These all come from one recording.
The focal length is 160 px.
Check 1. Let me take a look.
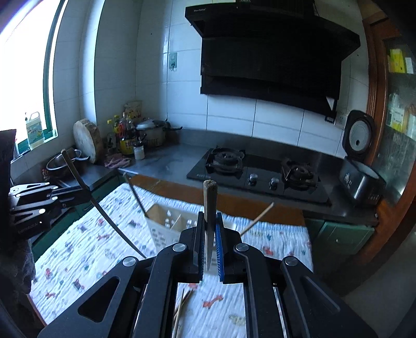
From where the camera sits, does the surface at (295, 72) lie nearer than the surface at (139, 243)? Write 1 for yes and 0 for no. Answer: 0
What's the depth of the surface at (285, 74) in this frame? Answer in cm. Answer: 70.1cm.
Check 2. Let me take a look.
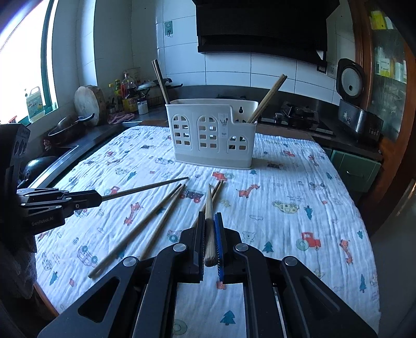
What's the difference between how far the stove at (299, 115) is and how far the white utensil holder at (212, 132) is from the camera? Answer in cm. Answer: 42.8cm.
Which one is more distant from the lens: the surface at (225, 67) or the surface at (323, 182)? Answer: The surface at (225, 67).
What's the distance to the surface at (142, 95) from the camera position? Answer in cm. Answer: 93.1cm.
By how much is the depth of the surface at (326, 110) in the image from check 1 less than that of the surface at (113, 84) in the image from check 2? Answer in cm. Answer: 11.2cm.
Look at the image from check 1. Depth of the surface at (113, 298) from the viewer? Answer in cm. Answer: 3.8cm.
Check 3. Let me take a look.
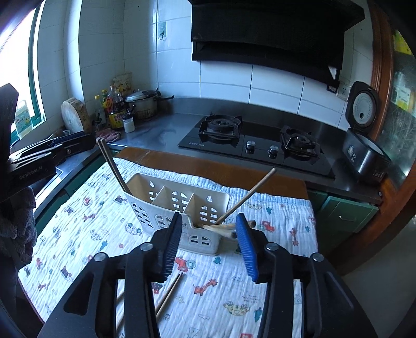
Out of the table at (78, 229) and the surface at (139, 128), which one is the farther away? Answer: The surface at (139, 128).
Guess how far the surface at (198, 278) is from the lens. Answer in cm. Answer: 27.6cm.
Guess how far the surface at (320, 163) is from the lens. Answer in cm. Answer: 64.1cm.
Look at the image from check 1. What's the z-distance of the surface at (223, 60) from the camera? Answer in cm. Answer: 77.3cm.
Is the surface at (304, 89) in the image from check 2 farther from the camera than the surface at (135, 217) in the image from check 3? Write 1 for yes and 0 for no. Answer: 1
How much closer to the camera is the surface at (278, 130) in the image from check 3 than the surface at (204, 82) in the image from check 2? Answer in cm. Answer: 16.1cm.
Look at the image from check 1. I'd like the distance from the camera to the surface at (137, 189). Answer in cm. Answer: 64.7cm.
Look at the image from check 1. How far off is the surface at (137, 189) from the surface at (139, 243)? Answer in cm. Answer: 29.7cm.
